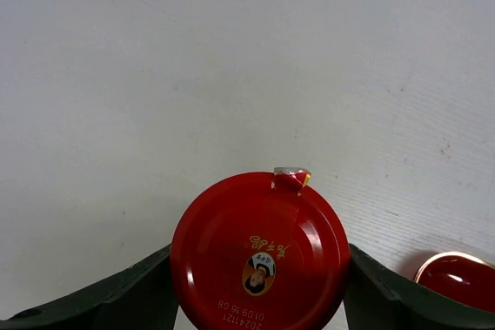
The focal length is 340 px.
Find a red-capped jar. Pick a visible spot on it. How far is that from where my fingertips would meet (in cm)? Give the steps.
Where the fingertips would meet: at (261, 251), depth ≈ 14.9 cm
Red-capped jar: at (259, 250), depth ≈ 12.0 cm
Forward = object depth − fingertip depth = 12.0 − 14.9 = -2.9 cm
Right of the fingertips ≈ 0.0 cm
Down from the fingertips ≈ -0.4 cm
Total distance = √(forward² + right² + down²) = √((-2.9)² + 0.0² + (-0.4)²) = 2.9 cm
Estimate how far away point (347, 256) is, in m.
0.125
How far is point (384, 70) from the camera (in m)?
0.275
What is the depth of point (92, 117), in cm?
26.3
